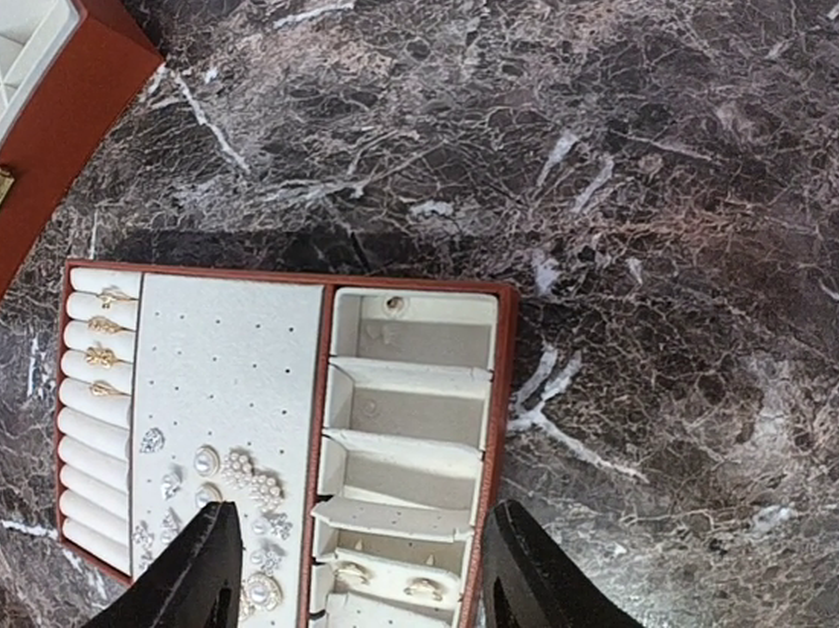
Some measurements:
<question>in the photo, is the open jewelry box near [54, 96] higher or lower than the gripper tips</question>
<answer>higher</answer>
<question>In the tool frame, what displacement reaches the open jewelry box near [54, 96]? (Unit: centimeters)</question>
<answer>left 15.9 cm, up 6.6 cm, forward 18.1 cm</answer>
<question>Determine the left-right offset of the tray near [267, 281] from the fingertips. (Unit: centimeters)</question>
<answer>left 3.4 cm</answer>
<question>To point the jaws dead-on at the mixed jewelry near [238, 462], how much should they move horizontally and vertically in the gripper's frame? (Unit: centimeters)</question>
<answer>left 4.5 cm, down 5.5 cm</answer>
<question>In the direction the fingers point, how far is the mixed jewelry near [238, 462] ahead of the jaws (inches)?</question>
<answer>roughly 2.6 in</answer>
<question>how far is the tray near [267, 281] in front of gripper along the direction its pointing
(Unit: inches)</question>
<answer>roughly 4.0 in</answer>
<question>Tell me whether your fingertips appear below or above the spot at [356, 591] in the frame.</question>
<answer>above</answer>
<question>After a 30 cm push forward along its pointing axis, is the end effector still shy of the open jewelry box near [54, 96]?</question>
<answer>no</answer>
